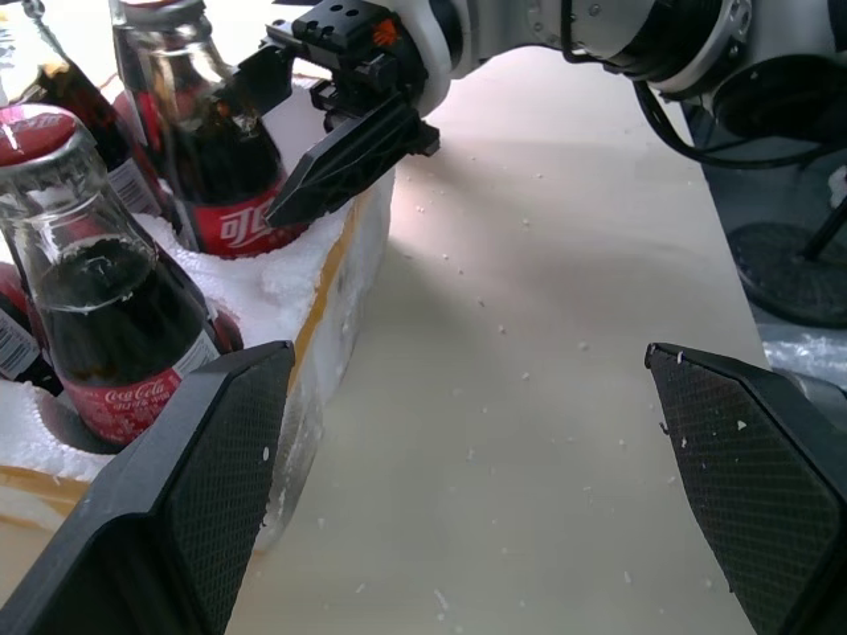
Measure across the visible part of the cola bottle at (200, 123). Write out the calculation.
Actual size ≈ 4.3 cm
Edges: (148, 142), (251, 105)
Size in the image = √((251 − 148)² + (142 − 105)²) = 109 px
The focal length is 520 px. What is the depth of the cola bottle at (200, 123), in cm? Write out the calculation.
Depth = focal length × actual size / size in the image = 520 × 4.3 / 109 = 20.5 cm
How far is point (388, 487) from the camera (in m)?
0.243
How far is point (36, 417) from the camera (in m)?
0.160
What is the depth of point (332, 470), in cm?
24.8
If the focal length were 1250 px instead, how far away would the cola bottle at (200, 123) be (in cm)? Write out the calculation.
Depth = focal length × actual size / size in the image = 1250 × 4.3 / 109 = 49.3 cm
